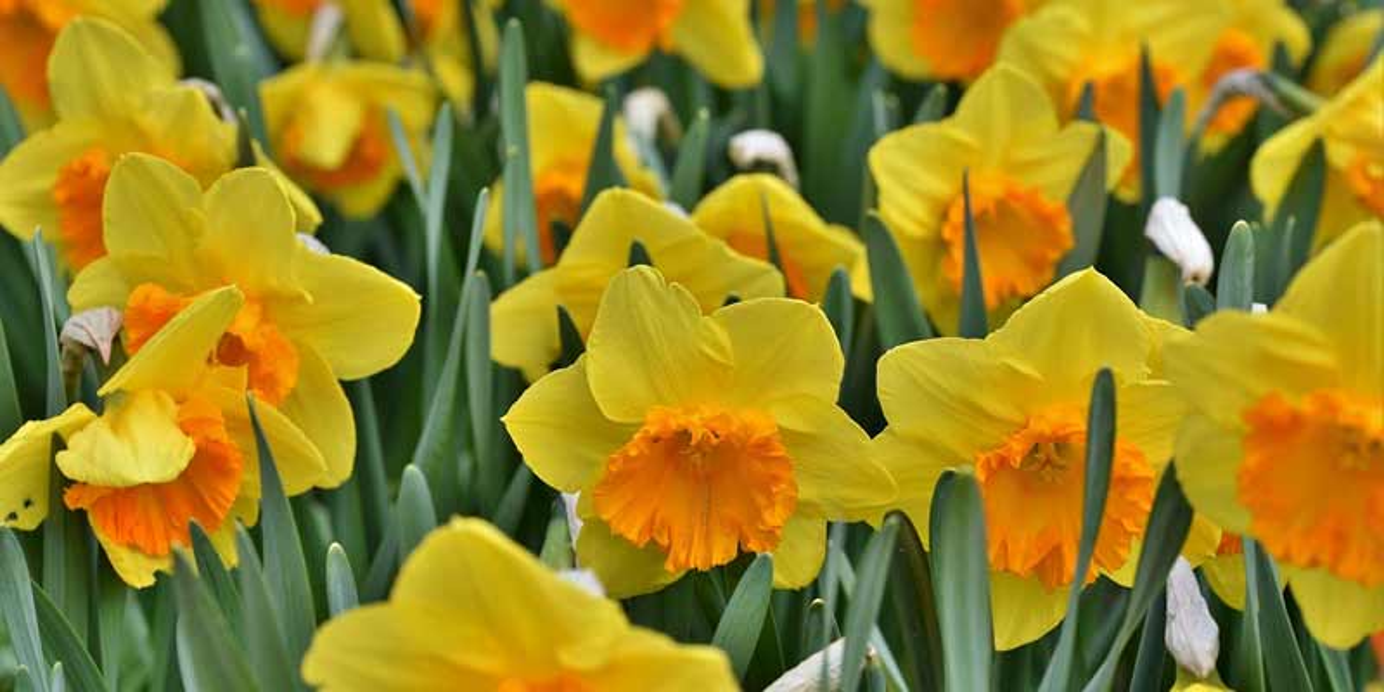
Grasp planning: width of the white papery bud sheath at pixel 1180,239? Around 1.2 cm.
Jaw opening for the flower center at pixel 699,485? Around 4.7 cm.
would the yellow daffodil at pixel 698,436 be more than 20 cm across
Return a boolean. False
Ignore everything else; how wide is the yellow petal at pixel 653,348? Around 3.3 cm.
